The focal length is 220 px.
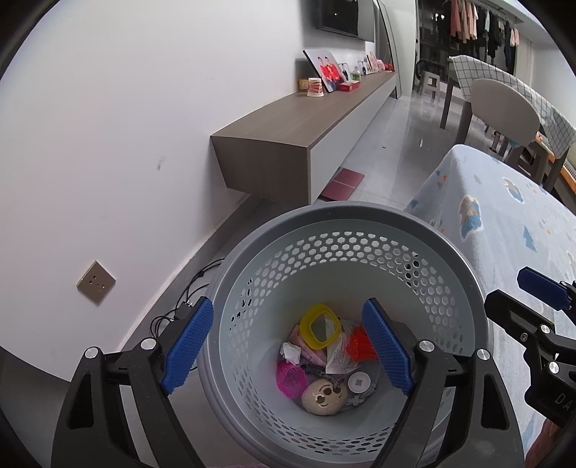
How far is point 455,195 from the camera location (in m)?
0.311

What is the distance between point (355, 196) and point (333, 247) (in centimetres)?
74.5

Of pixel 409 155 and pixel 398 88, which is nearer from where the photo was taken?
pixel 409 155

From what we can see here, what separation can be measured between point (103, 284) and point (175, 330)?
1.751 ft

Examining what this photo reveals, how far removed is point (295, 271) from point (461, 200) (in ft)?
0.965

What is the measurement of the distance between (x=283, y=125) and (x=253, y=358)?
1.914ft

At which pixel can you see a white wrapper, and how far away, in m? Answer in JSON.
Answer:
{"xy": [338, 356], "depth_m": 0.314}

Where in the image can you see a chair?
(504, 108)

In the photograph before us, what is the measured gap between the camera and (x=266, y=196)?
668 millimetres

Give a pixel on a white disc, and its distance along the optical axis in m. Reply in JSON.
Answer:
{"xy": [358, 382], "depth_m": 0.312}

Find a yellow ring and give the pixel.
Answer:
(320, 326)

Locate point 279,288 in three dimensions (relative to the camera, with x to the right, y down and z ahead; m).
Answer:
(-0.011, 0.060, 0.277)

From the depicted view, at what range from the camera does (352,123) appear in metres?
0.746

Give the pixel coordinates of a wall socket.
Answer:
[96, 282]

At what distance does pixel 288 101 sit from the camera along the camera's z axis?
754 millimetres

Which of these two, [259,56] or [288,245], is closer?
[288,245]

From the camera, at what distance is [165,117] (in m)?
0.431

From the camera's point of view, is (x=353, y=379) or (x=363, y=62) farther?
(x=363, y=62)

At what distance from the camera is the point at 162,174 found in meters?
0.493

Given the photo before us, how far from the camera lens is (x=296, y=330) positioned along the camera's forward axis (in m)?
0.371

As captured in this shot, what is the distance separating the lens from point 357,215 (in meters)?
0.237

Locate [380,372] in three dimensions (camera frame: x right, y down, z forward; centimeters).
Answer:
(16.3, 23.3, 31.6)

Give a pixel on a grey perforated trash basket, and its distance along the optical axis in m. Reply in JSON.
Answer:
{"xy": [252, 245], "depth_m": 0.208}
